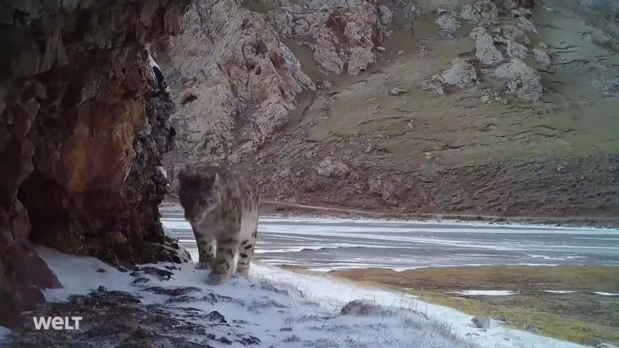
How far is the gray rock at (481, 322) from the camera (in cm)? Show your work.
Endpoints: (470, 320), (490, 323)
Physical span ≈ 28.6 cm
Apparent span = √((490 − 470)² + (323 − 320)²) = 20 px
Focal length ≈ 560 px
Depth = focal length × physical span / apparent span = 560 × 28.6 / 20 = 800.8 cm
